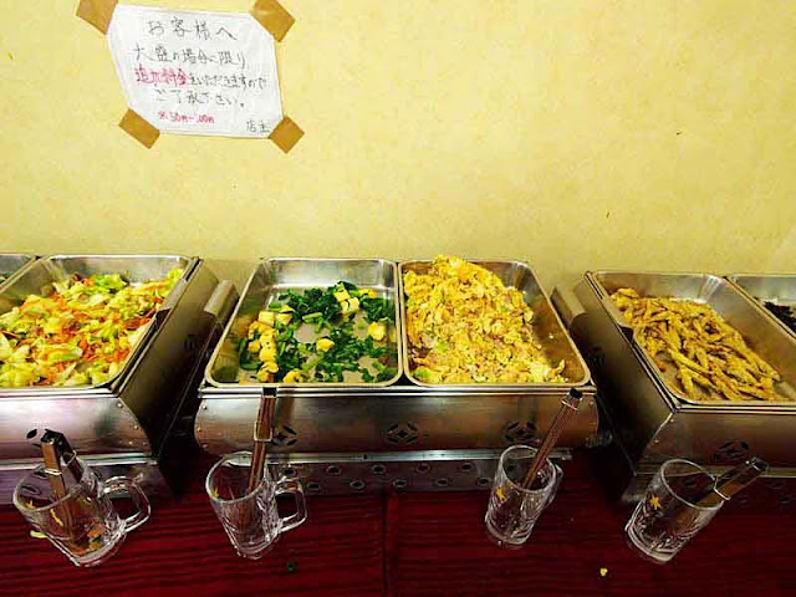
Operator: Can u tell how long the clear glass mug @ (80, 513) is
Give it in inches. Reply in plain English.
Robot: Tip to tip, the clear glass mug @ (80, 513) measures about 5.5 in.
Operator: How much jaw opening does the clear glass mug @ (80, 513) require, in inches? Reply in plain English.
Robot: Edge to edge, the clear glass mug @ (80, 513) spans 3.9 in.
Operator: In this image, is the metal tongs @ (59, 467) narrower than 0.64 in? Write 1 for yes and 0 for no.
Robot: 0
